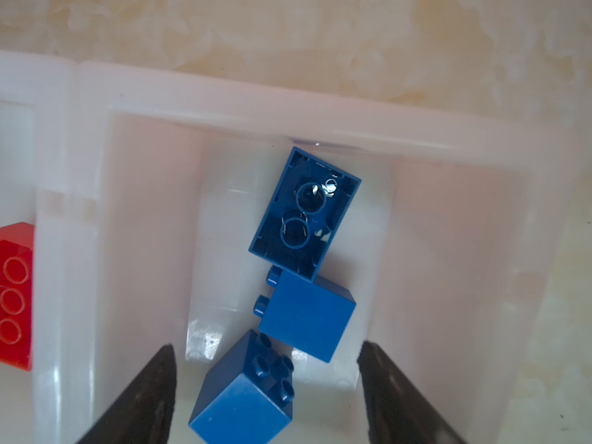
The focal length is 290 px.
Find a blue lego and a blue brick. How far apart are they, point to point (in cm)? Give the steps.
Blue lego: at (313, 194), depth ≈ 12.7 cm
Blue brick: at (307, 310), depth ≈ 13.8 cm
Difference across the image ≈ 5.2 cm
Depth difference = 13.8 - 12.7 = 1.1 cm
Straight-line distance = √(difference across the image² + depth difference²) = √(5.2² + 1.1²) = 5.3 cm
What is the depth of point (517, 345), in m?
0.07
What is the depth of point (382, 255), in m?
0.15
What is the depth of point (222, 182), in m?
0.15
